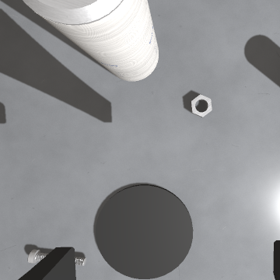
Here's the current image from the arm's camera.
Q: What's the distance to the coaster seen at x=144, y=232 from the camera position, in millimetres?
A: 232 mm
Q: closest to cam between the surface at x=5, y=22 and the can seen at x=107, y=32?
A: the can seen at x=107, y=32
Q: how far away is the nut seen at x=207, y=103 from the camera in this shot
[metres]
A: 0.207 m
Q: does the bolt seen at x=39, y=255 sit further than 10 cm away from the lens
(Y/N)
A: Y
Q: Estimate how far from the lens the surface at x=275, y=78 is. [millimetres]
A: 202 mm
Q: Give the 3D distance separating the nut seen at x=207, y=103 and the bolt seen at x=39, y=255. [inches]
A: 9.0 in
